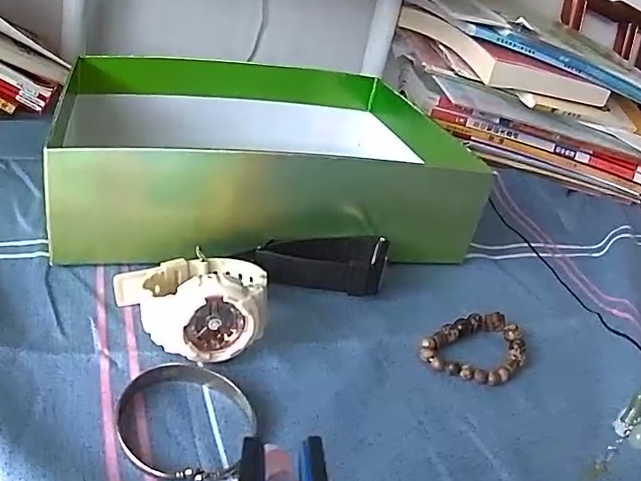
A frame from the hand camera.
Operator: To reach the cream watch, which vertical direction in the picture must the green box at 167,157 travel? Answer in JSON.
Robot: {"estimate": "down"}
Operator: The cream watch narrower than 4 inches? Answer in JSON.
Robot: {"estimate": true}
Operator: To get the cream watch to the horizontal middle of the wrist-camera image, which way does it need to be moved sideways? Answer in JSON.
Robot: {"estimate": "right"}
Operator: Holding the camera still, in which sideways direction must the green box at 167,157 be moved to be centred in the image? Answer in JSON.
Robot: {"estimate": "right"}
